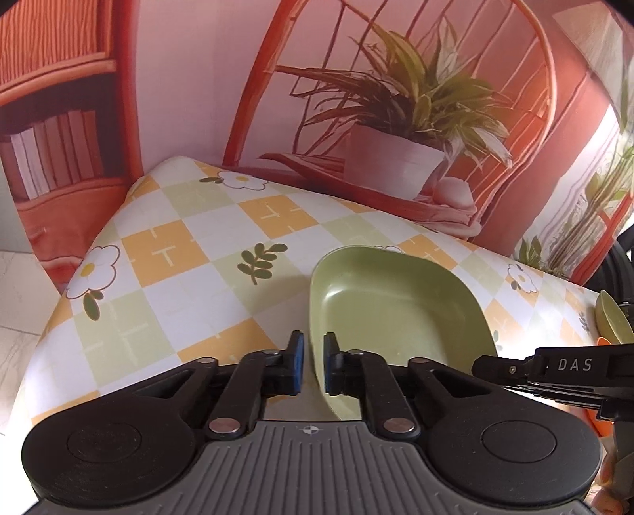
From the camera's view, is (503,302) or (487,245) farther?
(487,245)

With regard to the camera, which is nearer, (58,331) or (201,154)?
(58,331)

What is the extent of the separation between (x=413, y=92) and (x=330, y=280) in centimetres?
24.6

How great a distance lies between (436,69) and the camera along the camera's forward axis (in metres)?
0.253

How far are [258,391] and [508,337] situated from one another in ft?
0.903

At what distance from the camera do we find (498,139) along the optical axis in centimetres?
32.5

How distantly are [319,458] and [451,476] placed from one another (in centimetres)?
2.6

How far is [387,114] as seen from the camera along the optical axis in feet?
1.004

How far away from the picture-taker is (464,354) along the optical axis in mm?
172

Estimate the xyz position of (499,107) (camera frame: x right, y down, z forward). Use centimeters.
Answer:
(24.4, -20.6, 28.5)

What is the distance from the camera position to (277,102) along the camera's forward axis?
0.930 ft

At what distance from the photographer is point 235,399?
69 mm

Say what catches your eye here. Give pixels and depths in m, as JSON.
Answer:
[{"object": "green bowl", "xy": [392, 313], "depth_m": 0.189}, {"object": "checked worktop", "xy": [190, 253], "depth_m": 0.212}]

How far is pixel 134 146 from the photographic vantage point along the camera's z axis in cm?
28.9

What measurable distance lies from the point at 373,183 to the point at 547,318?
0.298m

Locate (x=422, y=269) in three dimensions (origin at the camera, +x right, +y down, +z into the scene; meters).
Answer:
(0.081, 0.002, 0.204)

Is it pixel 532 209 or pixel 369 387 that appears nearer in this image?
pixel 369 387

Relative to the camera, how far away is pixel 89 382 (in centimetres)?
12.7
